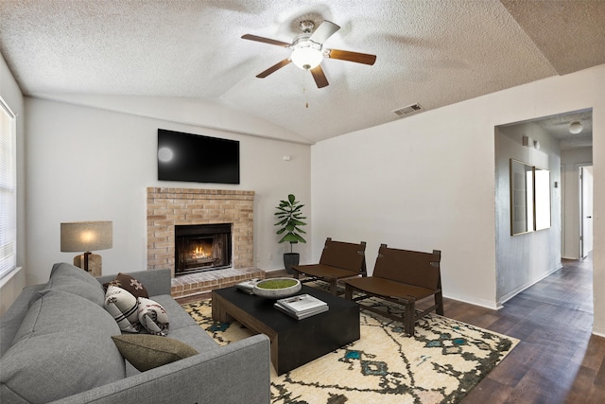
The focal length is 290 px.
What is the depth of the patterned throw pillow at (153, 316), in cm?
192.0
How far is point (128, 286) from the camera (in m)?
2.342
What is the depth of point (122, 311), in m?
1.861
